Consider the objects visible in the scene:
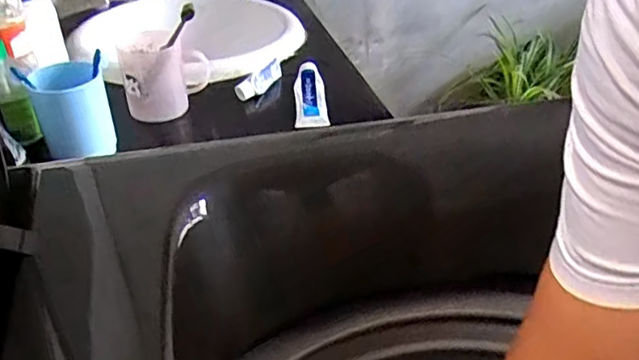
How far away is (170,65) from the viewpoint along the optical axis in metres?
0.77

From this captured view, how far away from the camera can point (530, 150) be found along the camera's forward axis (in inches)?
15.96

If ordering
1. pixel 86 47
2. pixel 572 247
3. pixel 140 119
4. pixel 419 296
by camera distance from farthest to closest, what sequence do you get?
pixel 86 47, pixel 140 119, pixel 419 296, pixel 572 247

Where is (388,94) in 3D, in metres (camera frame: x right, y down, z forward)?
(0.210, -0.259, 1.747)

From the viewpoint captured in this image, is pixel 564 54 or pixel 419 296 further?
pixel 564 54

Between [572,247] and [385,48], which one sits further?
[385,48]

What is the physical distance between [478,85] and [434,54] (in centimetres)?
18.3

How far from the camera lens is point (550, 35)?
1659mm

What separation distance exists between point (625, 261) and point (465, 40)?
1579 mm

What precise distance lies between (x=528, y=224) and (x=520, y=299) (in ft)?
0.17

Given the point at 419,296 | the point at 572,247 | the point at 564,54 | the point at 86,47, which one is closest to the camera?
the point at 572,247

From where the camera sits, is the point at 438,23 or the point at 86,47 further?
the point at 438,23

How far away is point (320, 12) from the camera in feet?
5.16

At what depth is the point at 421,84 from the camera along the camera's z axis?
1770mm

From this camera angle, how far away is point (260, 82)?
0.85 m

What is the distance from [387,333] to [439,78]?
1.47 meters

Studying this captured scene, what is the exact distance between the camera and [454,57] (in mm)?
1772

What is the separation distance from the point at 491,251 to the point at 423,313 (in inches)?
2.64

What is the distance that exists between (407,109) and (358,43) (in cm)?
26.2

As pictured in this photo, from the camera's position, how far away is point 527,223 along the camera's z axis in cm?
41.5

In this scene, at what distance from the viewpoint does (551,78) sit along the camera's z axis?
1.63 metres

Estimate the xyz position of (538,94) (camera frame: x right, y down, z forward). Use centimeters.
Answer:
(60.1, -23.6, 158.0)

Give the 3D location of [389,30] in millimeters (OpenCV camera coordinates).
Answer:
(208, -440, 1694)
